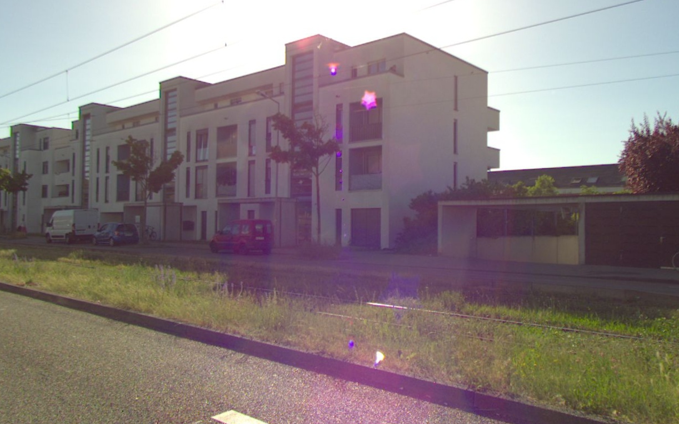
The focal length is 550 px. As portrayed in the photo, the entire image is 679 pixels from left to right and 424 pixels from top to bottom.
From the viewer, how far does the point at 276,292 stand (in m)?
11.3

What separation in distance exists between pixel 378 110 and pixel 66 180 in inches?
1759

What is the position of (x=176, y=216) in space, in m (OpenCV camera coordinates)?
(-12.19, 0.32, 41.40)

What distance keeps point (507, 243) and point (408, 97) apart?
9.97 metres

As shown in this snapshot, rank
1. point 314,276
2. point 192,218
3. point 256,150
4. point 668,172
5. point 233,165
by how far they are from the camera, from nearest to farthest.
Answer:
1. point 314,276
2. point 668,172
3. point 256,150
4. point 233,165
5. point 192,218

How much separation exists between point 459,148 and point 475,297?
90.0ft

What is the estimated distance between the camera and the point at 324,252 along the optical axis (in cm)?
2417

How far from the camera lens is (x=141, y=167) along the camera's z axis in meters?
34.5

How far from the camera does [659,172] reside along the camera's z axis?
24.6 m

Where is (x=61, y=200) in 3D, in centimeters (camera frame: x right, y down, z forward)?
(-3164, -130, 6289)

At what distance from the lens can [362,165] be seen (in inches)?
1336

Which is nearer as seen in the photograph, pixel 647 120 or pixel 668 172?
pixel 668 172

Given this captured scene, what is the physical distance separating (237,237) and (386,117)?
10642mm

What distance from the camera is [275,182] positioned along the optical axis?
3716 cm

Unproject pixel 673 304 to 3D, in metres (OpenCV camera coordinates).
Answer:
(5.97, 1.61, 9.98)

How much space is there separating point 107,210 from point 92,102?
11230 mm

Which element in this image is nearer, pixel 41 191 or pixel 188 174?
pixel 188 174

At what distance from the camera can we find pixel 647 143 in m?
26.5

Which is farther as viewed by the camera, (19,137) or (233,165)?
(19,137)

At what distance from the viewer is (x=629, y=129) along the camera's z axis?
1061 inches

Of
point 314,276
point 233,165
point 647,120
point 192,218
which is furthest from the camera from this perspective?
point 192,218

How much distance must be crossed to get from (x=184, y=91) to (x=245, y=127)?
9328 millimetres

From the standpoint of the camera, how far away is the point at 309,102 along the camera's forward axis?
35.8 meters
